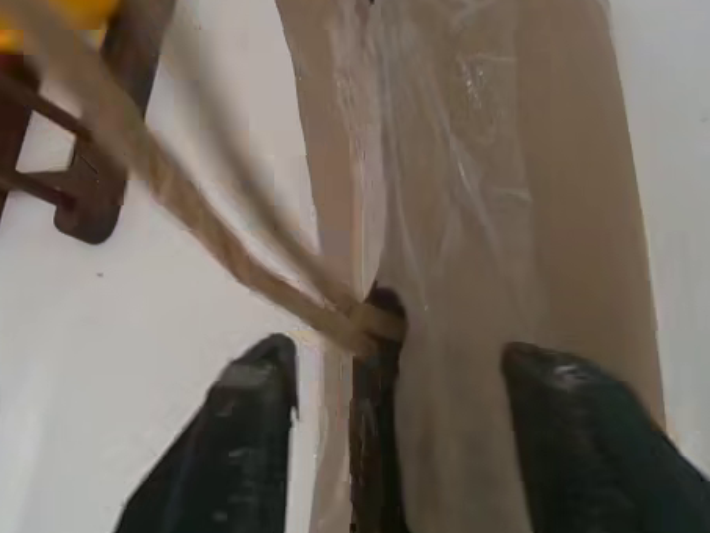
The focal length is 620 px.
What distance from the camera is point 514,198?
136mm

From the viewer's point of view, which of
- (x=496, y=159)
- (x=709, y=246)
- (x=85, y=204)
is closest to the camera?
(x=496, y=159)

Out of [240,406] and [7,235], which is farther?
[7,235]

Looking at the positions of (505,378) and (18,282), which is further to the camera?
(18,282)

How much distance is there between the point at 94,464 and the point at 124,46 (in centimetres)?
20.8

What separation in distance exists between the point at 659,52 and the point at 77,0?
0.257 metres

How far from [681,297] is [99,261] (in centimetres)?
25.7

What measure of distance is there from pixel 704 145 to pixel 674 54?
0.113ft

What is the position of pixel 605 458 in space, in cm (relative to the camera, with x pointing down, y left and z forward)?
(2.2, -2.8, 6.9)

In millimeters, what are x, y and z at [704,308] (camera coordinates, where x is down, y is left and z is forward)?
(12, -102, 180)

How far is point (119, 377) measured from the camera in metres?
0.278

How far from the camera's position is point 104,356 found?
286 millimetres

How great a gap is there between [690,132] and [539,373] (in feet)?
0.490

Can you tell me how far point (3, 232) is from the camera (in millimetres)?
352

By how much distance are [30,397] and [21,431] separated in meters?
0.017

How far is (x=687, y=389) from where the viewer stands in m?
0.176

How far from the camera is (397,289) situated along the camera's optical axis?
10.9 centimetres

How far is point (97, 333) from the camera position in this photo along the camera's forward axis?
0.293 m

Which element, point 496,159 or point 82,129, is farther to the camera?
point 82,129

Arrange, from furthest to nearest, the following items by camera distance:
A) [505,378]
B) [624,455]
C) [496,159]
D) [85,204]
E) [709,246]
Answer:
[85,204], [709,246], [496,159], [505,378], [624,455]

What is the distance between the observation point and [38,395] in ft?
0.979

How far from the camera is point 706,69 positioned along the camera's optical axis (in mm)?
201

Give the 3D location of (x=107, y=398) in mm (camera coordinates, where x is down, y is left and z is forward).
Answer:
(61, 114, 277)
